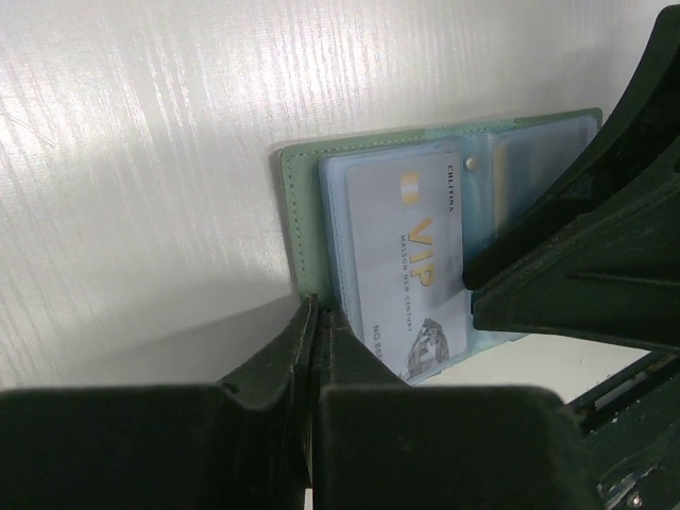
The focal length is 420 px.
The camera sees the silvery-grey VIP credit card seen at (408,266) at a depth of 0.16 meters.
Pixel (168,305) lies at roughly 0.13 meters from the camera.
The camera sees pixel (146,140) at a depth of 0.12 meters.
Pixel (391,315) is at a depth of 0.16 meters.
